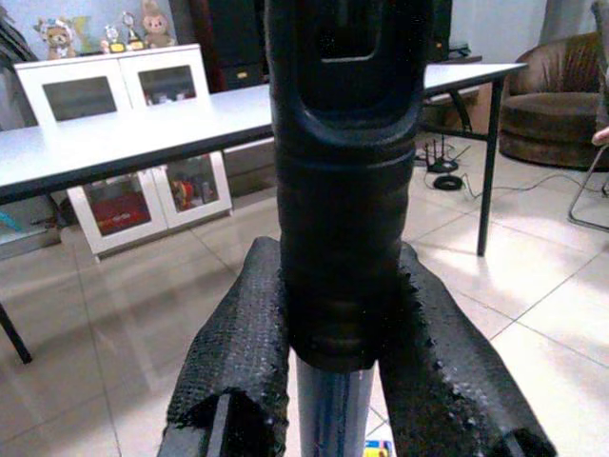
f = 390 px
Question: what is distance of the spot at pixel <156, 201> to the camera
Answer in cm. Number only.
Answer: 177.2

Question: Between the spot at pixel <287, 300> and the spot at pixel <358, 216>, what's the distance? Answer in cm. Number only.
Answer: 2.3

Question: Say the depth of the spot at pixel <287, 300>. Answer in cm. Number only.
Answer: 7.4

Question: distance from camera to the spot at pixel <49, 416>? Answer in cm. Number only.
Answer: 100.1

Question: I'm wondering how far the spot at pixel <49, 416> is from the spot at pixel <479, 334>. Answer in cm. Number only.
Answer: 125.9

